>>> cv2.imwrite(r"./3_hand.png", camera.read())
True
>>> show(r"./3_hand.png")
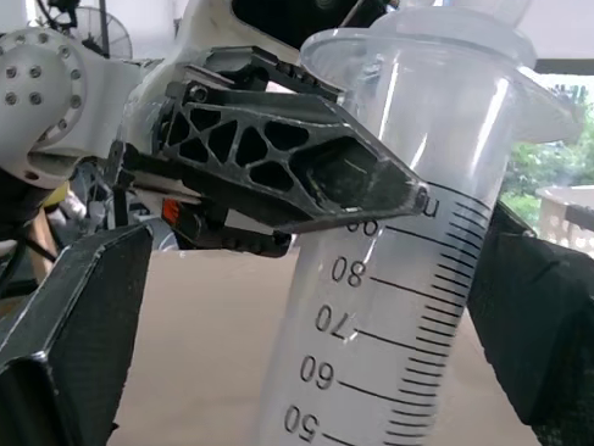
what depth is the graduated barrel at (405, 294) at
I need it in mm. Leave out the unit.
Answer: 95
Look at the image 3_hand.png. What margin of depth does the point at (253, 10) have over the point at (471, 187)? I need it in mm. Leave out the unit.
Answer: 52
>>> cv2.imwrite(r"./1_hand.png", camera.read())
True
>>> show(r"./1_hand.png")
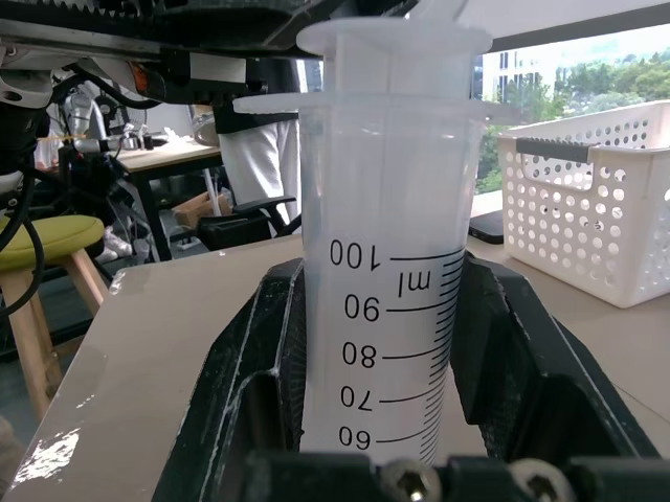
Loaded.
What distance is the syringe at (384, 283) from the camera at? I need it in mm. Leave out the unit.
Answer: 75
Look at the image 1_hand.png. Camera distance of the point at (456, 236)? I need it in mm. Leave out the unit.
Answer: 78
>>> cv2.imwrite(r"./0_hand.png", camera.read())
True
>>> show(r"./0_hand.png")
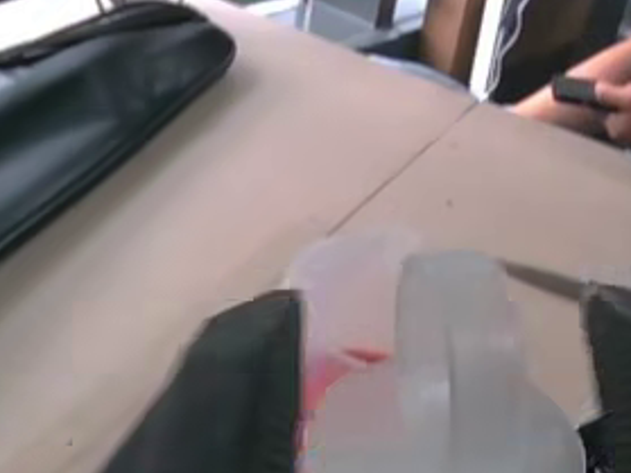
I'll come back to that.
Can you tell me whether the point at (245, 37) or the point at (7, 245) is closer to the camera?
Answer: point at (7, 245)
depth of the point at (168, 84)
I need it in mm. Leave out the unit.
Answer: 610
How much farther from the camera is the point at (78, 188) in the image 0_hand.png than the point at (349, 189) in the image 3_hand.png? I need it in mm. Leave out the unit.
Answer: 422
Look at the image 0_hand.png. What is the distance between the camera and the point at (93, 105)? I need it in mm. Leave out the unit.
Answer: 567
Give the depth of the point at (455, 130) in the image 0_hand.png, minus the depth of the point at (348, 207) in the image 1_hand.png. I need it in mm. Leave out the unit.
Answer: 618
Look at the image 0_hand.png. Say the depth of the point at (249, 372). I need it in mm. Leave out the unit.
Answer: 79
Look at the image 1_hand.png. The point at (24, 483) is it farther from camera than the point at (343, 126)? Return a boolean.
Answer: true
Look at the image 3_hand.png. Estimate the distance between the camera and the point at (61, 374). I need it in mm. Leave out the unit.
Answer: 60
